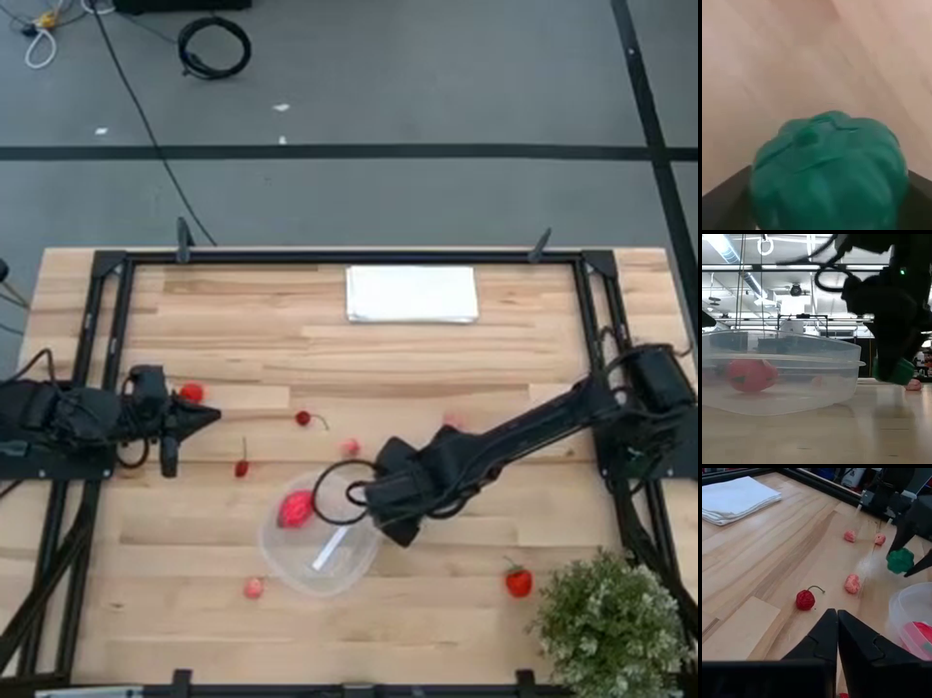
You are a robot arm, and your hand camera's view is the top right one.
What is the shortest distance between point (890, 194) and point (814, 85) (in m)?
0.06

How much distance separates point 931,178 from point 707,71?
109 mm

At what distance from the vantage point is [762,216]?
8.3 cm

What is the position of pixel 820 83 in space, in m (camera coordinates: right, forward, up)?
(0.001, 0.127, 0.013)

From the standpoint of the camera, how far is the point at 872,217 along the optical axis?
0.08 meters

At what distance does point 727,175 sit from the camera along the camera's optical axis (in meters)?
0.12

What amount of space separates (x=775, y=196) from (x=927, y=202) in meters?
0.04

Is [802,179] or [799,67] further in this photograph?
[799,67]

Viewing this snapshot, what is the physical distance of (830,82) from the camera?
12.7 centimetres

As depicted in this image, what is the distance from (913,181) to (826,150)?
30 millimetres

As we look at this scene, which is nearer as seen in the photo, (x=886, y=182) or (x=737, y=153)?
(x=886, y=182)

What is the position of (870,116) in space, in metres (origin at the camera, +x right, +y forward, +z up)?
(0.023, 0.131, -0.001)

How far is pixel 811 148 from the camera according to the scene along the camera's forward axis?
8.4 cm

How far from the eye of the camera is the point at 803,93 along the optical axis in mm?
126

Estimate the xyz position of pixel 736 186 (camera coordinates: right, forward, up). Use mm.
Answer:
(-24, 83, -21)

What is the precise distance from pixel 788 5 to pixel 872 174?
79 millimetres

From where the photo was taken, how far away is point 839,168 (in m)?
0.08

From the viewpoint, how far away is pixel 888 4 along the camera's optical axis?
12.8 cm

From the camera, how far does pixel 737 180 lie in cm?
8.7

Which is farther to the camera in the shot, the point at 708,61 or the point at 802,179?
the point at 708,61
